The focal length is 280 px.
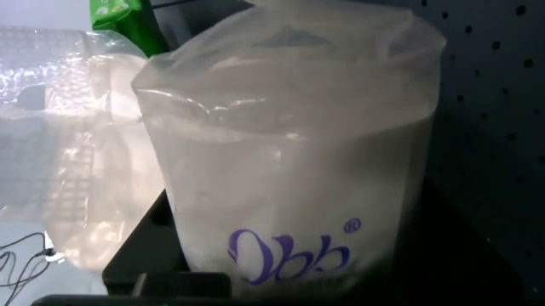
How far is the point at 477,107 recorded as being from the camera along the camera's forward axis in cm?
24.4

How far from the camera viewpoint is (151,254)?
0.080 metres

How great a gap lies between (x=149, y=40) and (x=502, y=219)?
0.455 meters

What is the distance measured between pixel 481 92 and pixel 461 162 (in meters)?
0.070

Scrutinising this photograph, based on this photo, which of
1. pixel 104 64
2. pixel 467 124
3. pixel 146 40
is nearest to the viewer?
pixel 104 64

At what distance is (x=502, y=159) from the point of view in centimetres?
23.4

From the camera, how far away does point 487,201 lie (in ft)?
0.836

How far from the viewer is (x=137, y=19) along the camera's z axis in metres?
0.369

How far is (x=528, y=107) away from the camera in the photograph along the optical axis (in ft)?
0.688

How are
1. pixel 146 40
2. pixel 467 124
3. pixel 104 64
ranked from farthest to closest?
pixel 146 40, pixel 467 124, pixel 104 64

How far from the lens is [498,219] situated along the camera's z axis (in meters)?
0.250

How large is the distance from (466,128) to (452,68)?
2.25 inches

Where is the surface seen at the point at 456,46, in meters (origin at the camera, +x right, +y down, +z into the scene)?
(0.166, -0.094, 0.248)

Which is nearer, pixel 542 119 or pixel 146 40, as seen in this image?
pixel 542 119

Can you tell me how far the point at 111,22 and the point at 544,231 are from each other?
49.3cm

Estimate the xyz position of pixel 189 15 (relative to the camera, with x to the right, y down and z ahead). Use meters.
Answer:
(-0.171, -0.291, 0.595)

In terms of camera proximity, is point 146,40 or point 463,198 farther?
point 146,40

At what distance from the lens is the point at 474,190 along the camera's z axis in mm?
263

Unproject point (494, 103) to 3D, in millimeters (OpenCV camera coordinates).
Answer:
(186, -40, 230)

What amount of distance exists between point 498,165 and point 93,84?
318 millimetres

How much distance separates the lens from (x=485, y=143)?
0.802 feet

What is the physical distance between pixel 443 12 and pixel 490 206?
18.2 centimetres
